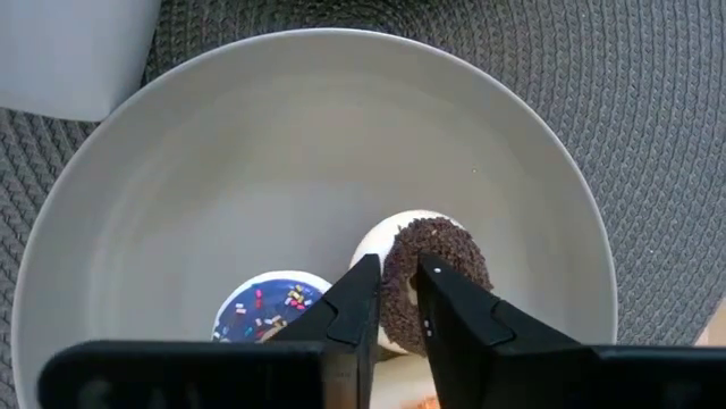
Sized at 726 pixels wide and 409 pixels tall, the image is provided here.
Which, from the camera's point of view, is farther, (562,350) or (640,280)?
(640,280)

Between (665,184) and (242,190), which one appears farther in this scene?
(665,184)

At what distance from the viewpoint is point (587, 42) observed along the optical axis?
0.144m

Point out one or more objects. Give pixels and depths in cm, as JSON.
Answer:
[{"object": "chocolate donut", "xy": [452, 247], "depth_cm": 11.5}]

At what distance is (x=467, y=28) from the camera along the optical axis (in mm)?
139

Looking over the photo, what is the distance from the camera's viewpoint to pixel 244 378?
3.4 cm

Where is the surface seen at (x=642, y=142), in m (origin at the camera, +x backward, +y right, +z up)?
(-0.149, 0.113, 0.027)

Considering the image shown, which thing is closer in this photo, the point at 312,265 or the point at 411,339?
the point at 411,339

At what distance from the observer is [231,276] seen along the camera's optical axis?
13.3cm

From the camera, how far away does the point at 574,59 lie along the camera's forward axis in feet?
0.473

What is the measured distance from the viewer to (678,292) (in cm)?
15.6

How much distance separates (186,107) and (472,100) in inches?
3.71

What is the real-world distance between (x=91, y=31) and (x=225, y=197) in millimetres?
64

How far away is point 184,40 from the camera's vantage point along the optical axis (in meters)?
0.130

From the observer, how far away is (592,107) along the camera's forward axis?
14.6 cm

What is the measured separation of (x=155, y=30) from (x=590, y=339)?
0.624ft

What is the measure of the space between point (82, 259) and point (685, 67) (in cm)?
23.9

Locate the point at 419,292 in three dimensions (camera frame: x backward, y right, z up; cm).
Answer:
(-10.1, 1.4, -2.3)
